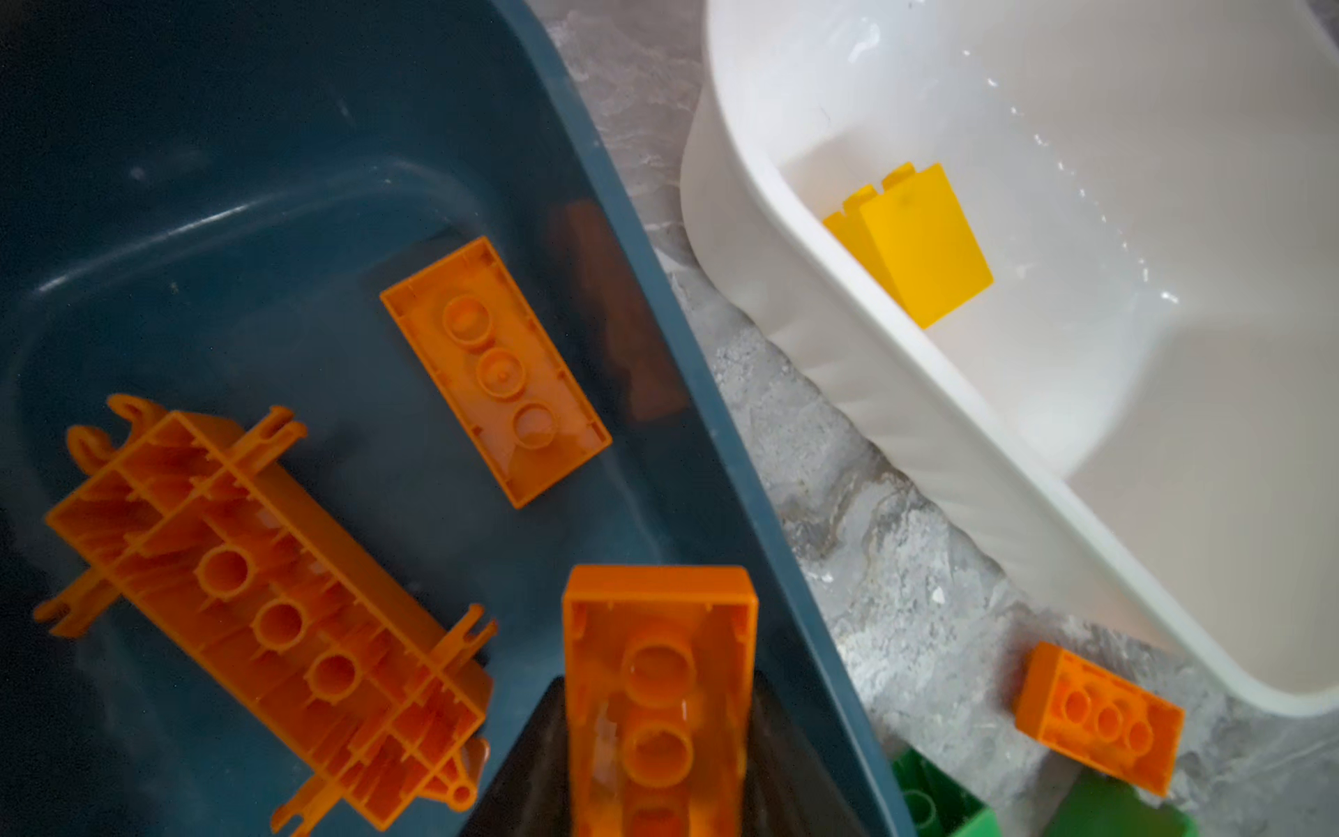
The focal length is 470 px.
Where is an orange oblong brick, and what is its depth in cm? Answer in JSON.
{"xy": [1104, 722], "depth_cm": 17.5}
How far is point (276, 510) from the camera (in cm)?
10.6
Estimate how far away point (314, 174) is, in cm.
12.6
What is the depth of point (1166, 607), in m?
0.11
